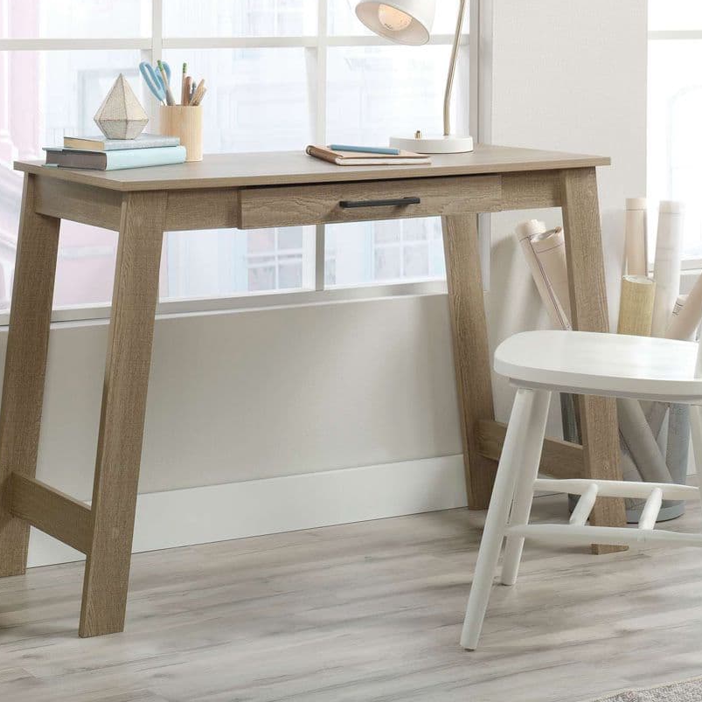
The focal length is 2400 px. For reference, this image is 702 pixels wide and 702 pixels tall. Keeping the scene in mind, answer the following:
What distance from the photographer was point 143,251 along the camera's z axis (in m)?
4.25

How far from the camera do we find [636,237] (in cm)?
597

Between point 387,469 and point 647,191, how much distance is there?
1151mm

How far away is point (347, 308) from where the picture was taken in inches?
222

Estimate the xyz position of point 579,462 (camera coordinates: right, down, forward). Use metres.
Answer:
(0.51, 0.25, 5.37)

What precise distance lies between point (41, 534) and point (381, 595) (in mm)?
774

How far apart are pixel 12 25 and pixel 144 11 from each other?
13.4 inches

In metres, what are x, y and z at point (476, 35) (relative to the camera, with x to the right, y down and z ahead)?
(0.30, -0.77, 5.83)

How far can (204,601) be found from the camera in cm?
476

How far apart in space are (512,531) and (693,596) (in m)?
0.65

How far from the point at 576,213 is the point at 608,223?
1.02 m

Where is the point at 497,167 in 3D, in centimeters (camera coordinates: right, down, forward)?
(30, -37, 485)

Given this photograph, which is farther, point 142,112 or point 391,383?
point 391,383

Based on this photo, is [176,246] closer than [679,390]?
No

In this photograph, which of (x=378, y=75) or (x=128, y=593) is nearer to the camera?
(x=128, y=593)

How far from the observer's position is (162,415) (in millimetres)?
5303

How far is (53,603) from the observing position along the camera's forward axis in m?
4.73

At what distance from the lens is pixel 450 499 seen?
19.5ft

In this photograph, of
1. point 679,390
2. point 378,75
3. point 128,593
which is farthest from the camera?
point 378,75

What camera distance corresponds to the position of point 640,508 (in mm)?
5671

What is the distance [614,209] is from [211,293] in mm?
1174

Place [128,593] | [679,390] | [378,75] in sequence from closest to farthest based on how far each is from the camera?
1. [679,390]
2. [128,593]
3. [378,75]

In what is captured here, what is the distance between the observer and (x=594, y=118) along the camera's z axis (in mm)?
6021
